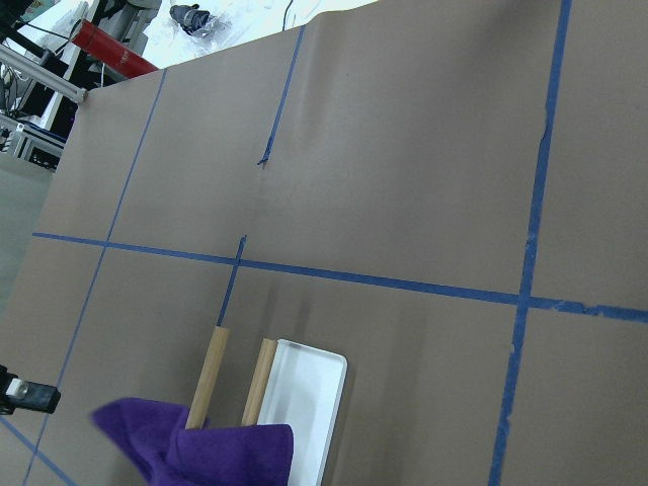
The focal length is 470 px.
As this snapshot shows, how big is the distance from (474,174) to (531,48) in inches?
5.86

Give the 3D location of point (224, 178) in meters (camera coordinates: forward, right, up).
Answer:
(0.764, -0.165, 0.103)

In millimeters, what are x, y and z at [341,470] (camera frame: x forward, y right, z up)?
(483, 17, -236)

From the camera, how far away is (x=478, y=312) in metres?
0.447

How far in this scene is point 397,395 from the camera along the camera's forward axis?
0.472 metres

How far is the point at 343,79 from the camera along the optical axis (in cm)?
66.2

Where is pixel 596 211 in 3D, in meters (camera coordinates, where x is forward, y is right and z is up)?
(0.411, 0.239, 0.027)

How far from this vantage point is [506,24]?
0.524 meters

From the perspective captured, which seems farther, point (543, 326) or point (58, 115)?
point (58, 115)

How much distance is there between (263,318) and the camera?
616 mm

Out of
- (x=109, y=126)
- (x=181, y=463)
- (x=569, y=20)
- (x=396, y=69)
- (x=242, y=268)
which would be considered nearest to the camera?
(x=181, y=463)

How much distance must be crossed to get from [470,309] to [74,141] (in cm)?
115.1

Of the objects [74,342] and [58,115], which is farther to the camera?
[58,115]

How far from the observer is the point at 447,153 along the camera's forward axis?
1.712ft

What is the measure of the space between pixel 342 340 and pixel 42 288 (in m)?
0.854

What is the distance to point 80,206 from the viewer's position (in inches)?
42.34

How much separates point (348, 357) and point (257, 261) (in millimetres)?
210

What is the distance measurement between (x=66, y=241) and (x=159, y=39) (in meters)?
0.609

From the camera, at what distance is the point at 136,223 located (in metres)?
0.896

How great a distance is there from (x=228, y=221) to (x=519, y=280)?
1.465 feet

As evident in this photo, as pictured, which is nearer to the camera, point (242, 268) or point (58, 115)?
point (242, 268)

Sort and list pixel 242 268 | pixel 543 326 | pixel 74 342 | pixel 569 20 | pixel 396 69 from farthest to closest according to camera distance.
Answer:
pixel 74 342
pixel 242 268
pixel 396 69
pixel 569 20
pixel 543 326

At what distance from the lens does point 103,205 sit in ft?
3.296
